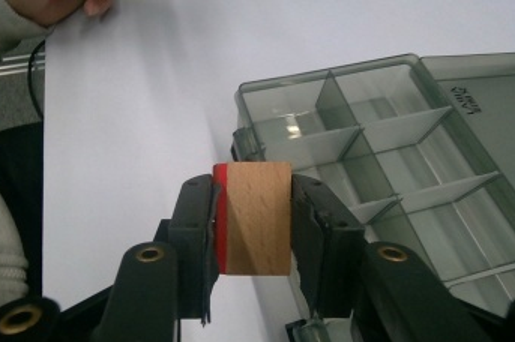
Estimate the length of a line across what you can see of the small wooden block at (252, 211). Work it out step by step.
True size ≈ 3.1 cm
Endpoints: (252, 162), (252, 273)
Size in the image = 273 − 162 = 111 px
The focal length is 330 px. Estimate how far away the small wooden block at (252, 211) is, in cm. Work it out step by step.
Depth = focal length × true size ÷ size in the image = 330 × 3.1 ÷ 111 = 9.2 cm
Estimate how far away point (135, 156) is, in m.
0.235
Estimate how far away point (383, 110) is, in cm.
25.5
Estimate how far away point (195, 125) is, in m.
0.247
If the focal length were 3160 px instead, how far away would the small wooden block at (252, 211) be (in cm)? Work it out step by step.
Depth = focal length × true size ÷ size in the image = 3160 × 3.1 ÷ 111 = 88.3 cm
